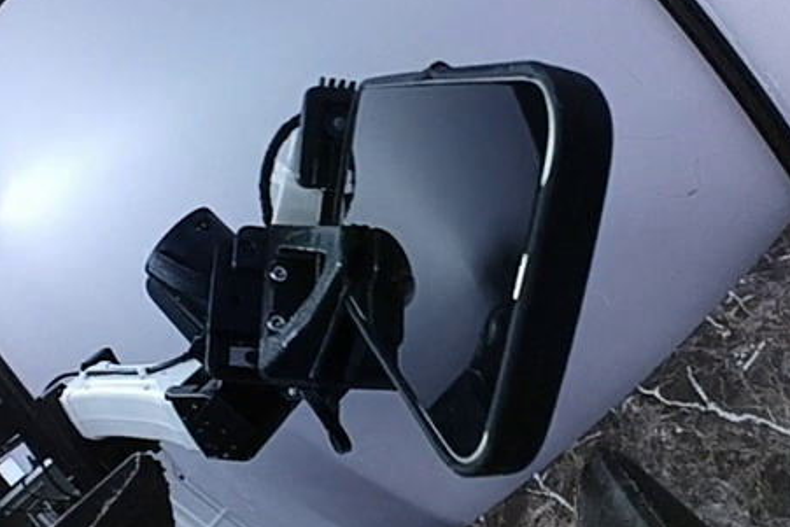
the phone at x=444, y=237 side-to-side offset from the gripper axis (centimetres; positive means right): 1.4
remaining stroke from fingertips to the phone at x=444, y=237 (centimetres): 4.5
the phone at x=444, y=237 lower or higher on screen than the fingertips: higher
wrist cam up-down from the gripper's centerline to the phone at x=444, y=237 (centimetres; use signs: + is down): -2.5
